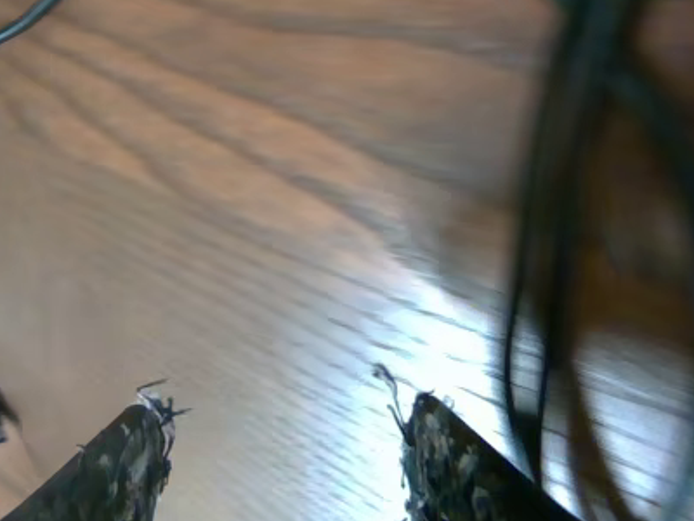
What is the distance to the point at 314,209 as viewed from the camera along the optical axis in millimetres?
139

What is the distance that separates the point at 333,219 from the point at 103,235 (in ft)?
0.328

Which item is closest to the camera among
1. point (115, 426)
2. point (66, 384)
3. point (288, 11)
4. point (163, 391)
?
point (115, 426)

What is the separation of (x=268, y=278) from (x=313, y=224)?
22 mm

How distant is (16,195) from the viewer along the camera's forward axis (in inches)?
8.71

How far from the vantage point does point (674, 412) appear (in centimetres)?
10.6

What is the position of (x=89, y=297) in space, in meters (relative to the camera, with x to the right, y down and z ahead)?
(-0.098, 0.014, 0.204)

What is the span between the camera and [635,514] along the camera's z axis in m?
0.113

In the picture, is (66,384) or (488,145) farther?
(66,384)

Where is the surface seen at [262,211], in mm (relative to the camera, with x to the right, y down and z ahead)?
(-23, -13, 148)

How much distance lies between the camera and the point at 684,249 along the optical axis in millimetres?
100

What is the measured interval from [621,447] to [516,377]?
2.1 cm

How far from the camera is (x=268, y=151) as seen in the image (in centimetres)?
14.4

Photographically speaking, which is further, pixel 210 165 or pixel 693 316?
pixel 210 165

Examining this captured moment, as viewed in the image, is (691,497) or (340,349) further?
(340,349)

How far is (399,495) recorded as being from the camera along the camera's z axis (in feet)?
0.464

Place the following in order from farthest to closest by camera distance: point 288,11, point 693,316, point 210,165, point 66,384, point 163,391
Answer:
point 66,384, point 163,391, point 210,165, point 288,11, point 693,316

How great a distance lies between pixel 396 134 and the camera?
0.406 ft

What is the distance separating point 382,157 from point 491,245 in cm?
3.0

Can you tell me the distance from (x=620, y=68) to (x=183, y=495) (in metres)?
0.180

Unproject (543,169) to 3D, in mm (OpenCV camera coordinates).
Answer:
(36, -17, 109)

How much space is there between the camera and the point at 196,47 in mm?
150

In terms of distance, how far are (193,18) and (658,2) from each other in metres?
0.108
